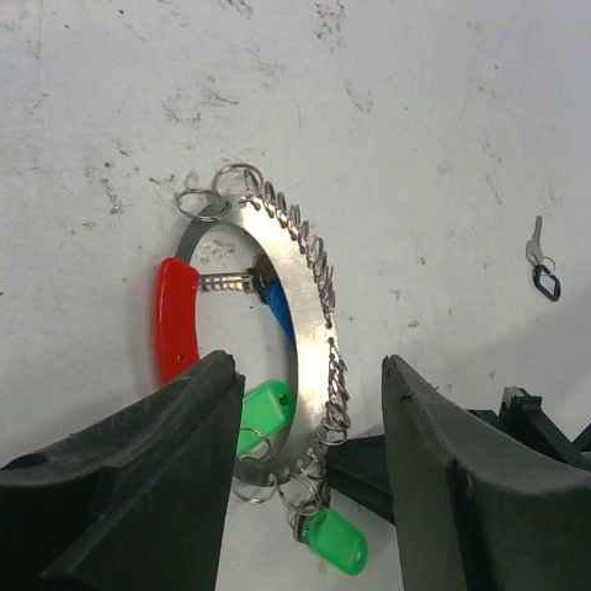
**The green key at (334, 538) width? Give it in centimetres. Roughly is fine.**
2

